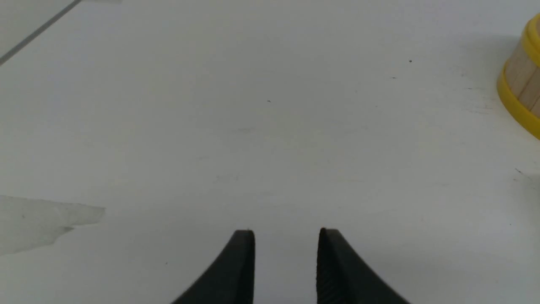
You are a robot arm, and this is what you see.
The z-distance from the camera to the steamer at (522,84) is 13.9 inches.
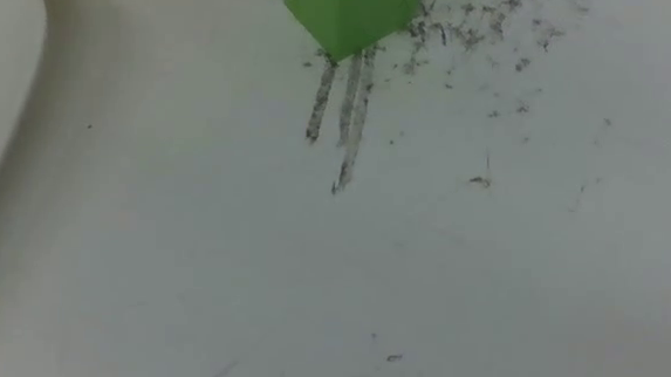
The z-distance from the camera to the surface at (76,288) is 12.6 inches.
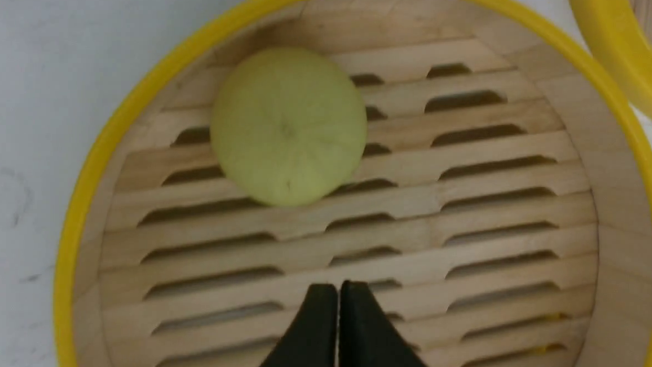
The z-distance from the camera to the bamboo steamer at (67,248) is 6.2 inches.
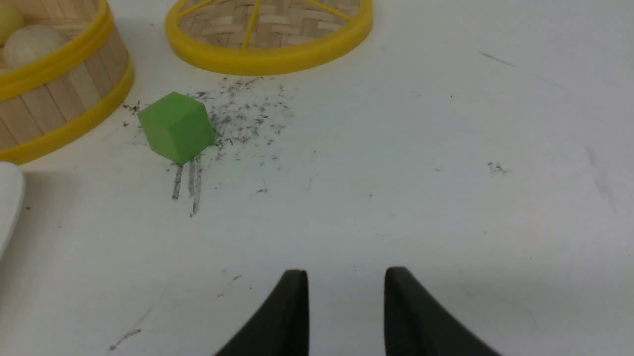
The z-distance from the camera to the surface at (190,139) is 12.6 inches.
